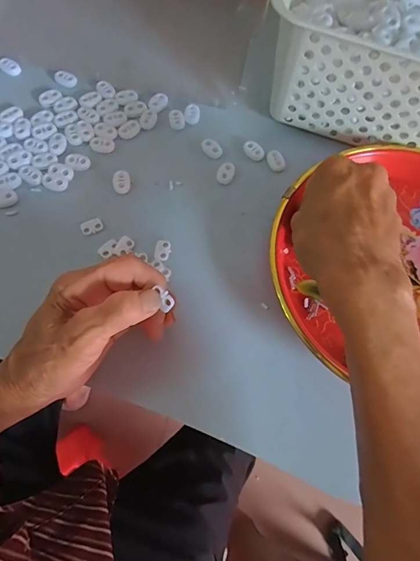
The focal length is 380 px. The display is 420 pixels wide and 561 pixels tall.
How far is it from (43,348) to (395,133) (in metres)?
0.332

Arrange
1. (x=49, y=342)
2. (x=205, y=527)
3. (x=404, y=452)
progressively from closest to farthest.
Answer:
(x=404, y=452) → (x=49, y=342) → (x=205, y=527)

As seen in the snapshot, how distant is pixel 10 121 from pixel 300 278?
30.3 cm

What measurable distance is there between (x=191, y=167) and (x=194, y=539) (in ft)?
1.344

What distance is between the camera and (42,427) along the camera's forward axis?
452 millimetres

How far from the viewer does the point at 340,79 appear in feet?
0.996

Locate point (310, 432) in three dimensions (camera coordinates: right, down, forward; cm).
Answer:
(7.3, 11.1, 27.7)

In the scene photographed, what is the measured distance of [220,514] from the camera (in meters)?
0.479

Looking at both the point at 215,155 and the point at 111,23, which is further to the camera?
the point at 111,23

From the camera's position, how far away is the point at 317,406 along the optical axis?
0.284 meters

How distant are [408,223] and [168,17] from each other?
14.69 inches

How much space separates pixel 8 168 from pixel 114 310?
199 mm

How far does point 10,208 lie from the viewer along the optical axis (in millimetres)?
328

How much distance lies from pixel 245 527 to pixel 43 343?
797 millimetres

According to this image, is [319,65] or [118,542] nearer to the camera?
[319,65]

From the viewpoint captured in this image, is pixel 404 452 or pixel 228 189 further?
pixel 228 189

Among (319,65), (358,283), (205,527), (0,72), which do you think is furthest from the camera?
(205,527)

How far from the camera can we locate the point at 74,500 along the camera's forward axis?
15.87 inches

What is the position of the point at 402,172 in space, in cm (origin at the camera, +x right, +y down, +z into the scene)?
(17.7, -9.9, 35.0)

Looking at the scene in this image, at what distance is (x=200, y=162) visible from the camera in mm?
356

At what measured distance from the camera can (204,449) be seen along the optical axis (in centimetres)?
50.2

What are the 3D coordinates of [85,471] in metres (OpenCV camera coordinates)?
(-0.143, 0.219, 0.438)

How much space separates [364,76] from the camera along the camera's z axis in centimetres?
29.4
